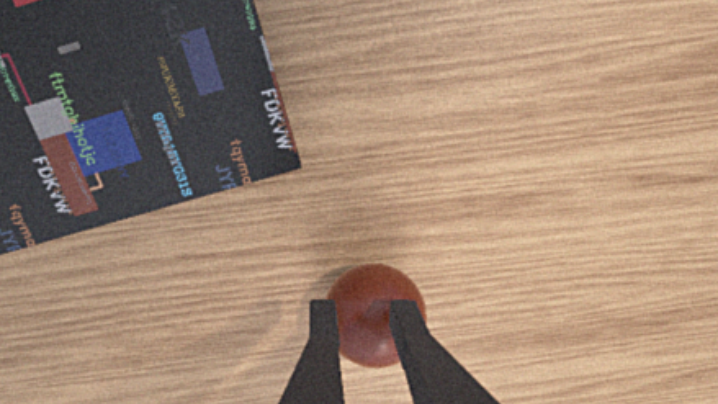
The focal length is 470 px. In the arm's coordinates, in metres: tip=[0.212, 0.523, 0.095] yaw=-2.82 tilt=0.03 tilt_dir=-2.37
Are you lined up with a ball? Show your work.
Ball: at (370, 311)
Going straight down, the gripper lands at: (357, 297)
Error right in the image ≈ 0.004 m
Error up in the image ≈ -0.003 m
Image right, in the arm's axes = (cos(yaw), sin(yaw)) = (cos(-2.82), sin(-2.82)) = (-0.949, -0.316)
Image up, in the arm's axes = (-sin(yaw), cos(yaw)) = (0.316, -0.949)
Move = error right * image right + error up * image up = 0.004 * (-0.949, -0.316) + (-0.003) * (0.316, -0.949) = (-0.005, 0.002) m
New position = tip + move = (0.212, 0.523) + (-0.005, 0.002) = (0.207, 0.525) m
Length of the move = sqrt((-0.005)^2 + 0.002^2) = 0.005 m
Lined up (within 0.02 m)? 0.005 < 0.02, so yes
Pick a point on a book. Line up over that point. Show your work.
Book: at (72, 79)
Going straight down, the gripper lands at: (357, 297)
Error right in the image ≈ -0.105 m
Error up in the image ≈ 0.078 m
Image right, in the arm's axes = (cos(yaw), sin(yaw)) = (cos(-2.82), sin(-2.82)) = (-0.949, -0.316)
Image up, in the arm's axes = (-sin(yaw), cos(yaw)) = (0.316, -0.949)
Move = error right * image right + error up * image up = -0.105 * (-0.949, -0.316) + 0.078 * (0.316, -0.949) = (0.124, -0.041) m
New position = tip + move = (0.212, 0.523) + (0.124, -0.041) = (0.336, 0.482) m
Length of the move = sqrt(0.124^2 + (-0.041)^2) = 0.131 m
Already lined up (within 0.02 m)? 0.131 >= 0.02, so no
